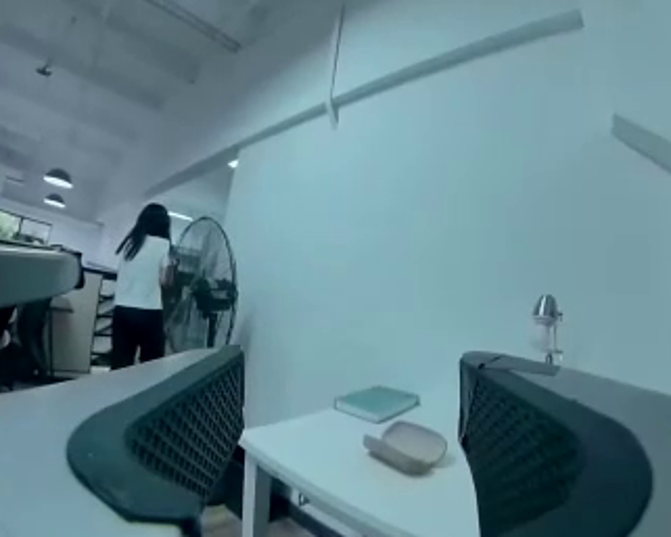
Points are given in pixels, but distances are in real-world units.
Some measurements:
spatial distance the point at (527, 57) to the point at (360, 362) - 1.34 m
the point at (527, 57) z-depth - 0.89 m
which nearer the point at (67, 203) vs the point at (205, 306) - the point at (205, 306)
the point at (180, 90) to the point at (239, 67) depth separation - 1.15 m
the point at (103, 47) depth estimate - 2.72 m
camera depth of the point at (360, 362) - 1.25 m
